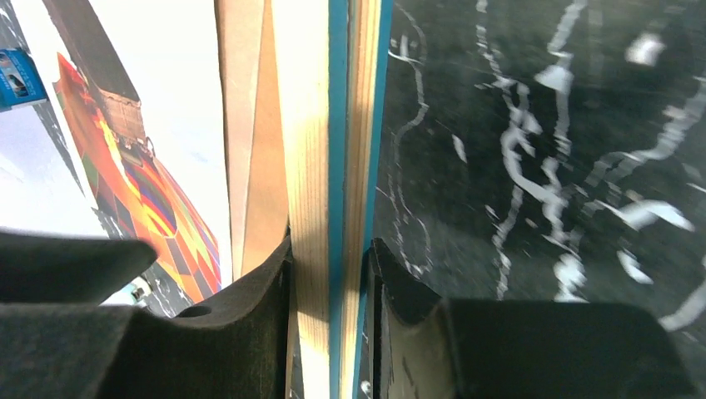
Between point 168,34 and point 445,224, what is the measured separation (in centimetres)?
19.2

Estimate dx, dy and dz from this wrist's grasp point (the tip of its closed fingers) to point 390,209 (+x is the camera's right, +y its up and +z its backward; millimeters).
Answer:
(26, 15, -23)

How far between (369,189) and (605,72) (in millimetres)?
73

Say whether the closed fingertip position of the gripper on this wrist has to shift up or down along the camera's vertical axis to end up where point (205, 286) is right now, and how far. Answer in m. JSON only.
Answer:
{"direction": "down", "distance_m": 0.072}

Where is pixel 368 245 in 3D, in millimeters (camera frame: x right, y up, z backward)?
(5, -15, -125)

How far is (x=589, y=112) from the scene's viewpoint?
0.104 meters

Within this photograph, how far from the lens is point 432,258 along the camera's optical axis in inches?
6.72

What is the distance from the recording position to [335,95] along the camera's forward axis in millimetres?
85

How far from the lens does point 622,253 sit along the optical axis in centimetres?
11.7

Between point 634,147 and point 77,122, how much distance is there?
19.28 inches

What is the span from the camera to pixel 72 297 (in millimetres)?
185

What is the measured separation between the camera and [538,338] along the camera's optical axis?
32 mm

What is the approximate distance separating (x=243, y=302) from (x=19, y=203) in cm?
66.5

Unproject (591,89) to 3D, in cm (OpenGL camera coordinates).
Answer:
(6.7, 3.2, -10.1)

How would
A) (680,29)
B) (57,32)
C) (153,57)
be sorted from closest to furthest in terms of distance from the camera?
(680,29)
(153,57)
(57,32)

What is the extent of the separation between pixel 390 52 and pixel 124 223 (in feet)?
1.561

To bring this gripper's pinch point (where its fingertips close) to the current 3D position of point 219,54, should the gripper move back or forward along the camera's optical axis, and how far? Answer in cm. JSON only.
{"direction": "forward", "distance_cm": 4.1}

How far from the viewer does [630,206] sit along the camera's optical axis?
0.109m

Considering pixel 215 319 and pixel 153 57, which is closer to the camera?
pixel 215 319

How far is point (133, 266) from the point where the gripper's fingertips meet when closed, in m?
0.119

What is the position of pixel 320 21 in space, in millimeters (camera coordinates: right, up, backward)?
(-7, 38, -74)

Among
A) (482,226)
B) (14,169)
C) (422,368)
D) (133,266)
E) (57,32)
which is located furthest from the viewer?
(14,169)

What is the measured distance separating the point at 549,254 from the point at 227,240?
240mm

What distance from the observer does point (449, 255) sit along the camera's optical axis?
0.537 feet

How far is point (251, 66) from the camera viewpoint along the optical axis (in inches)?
7.06

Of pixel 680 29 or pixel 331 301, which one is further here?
pixel 331 301

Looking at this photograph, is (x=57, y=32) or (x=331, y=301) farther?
(x=57, y=32)
